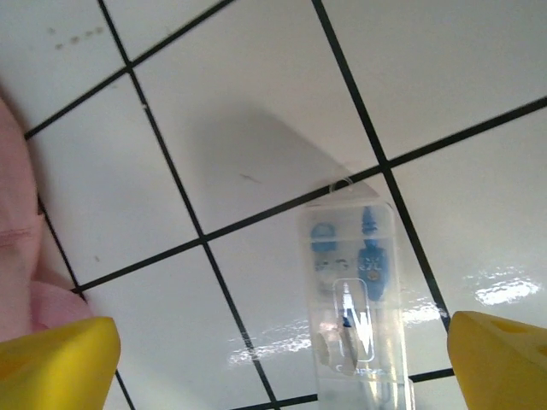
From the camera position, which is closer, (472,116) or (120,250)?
(472,116)

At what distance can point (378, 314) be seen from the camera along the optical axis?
6.16 inches

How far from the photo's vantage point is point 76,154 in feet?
0.648

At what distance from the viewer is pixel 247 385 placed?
19.0 centimetres

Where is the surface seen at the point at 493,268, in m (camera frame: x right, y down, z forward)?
(0.094, 0.026, 0.143)

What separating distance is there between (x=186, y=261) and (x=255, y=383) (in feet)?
0.257

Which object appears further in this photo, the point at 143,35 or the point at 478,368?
the point at 143,35

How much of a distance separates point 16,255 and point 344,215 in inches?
7.06

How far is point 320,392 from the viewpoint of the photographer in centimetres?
17.6

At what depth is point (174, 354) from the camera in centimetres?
20.1

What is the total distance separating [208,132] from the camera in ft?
0.562

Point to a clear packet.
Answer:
[355, 290]

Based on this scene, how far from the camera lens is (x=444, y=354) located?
0.155m

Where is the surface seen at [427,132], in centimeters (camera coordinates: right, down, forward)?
(6.5, -3.2, 14.2)

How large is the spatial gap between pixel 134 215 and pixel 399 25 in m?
0.163

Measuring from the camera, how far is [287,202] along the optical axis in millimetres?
165

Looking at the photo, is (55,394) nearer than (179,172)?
Yes

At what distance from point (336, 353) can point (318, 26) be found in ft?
0.510
